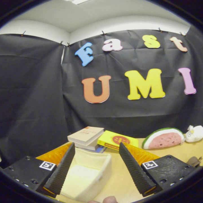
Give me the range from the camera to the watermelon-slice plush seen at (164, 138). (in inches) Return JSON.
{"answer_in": 16.8}

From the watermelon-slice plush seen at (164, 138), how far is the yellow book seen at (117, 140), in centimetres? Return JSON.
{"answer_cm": 32.0}

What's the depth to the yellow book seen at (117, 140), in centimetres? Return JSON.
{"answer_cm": 54.4}

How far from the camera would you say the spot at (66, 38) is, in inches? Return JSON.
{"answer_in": 43.7}

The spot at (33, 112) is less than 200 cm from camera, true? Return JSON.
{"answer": true}

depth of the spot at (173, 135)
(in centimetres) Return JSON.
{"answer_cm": 40.8}

